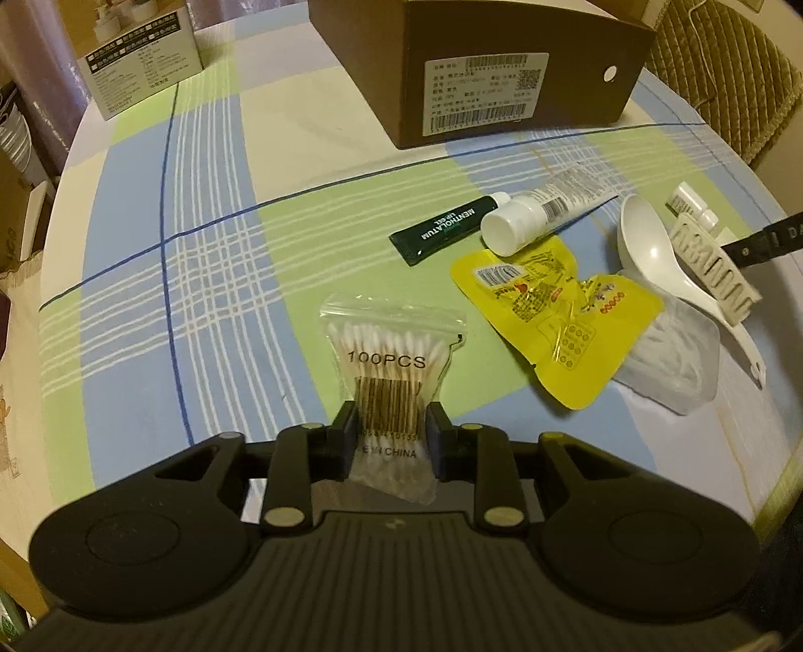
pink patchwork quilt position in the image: no pink patchwork quilt in this image
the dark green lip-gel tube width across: 0.019 meters
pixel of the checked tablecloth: [211, 261]
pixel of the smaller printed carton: [145, 65]
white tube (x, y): [532, 216]
